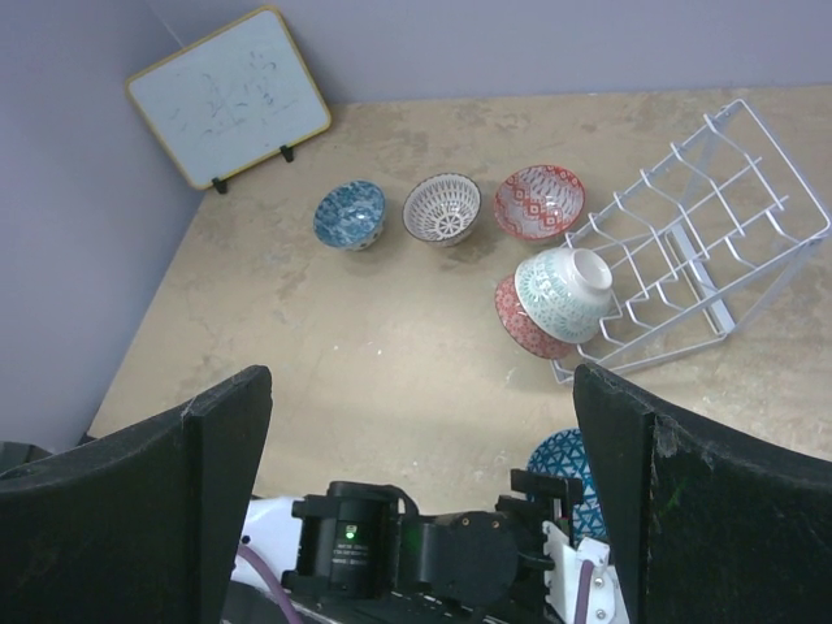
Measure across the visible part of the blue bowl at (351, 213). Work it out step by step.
Actual span ≈ 11.0 cm
Edges: (315, 215), (384, 215)
Apparent span = 384 − 315 = 69 px
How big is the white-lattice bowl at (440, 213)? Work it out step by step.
Actual span ≈ 10.4 cm
Edges: (428, 242), (455, 174)
Apparent span = √((455 − 428)² + (242 − 174)²) = 73 px
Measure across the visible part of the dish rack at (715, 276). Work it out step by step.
Actual span ≈ 39.9 cm
Edges: (553, 368), (791, 163)
Apparent span = √((791 − 553)² + (368 − 163)²) = 314 px
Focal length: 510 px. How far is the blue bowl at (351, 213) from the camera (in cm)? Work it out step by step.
Distance = focal length × actual span / apparent span = 510 × 11.0 / 69 = 81.3 cm
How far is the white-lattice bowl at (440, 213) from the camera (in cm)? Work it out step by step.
Distance = focal length × actual span / apparent span = 510 × 10.4 / 73 = 72.7 cm
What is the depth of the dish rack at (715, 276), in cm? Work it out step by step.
Distance = focal length × actual span / apparent span = 510 × 39.9 / 314 = 64.8 cm
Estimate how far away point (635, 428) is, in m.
0.10
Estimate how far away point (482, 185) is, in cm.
77.9
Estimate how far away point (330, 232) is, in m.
0.80
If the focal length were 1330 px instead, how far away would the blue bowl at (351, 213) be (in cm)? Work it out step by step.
Distance = focal length × actual span / apparent span = 1330 × 11.0 / 69 = 212.0 cm
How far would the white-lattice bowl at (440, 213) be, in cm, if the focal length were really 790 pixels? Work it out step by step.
Distance = focal length × actual span / apparent span = 790 × 10.4 / 73 = 112.5 cm
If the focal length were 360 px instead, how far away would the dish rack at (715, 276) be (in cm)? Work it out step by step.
Distance = focal length × actual span / apparent span = 360 × 39.9 / 314 = 45.7 cm
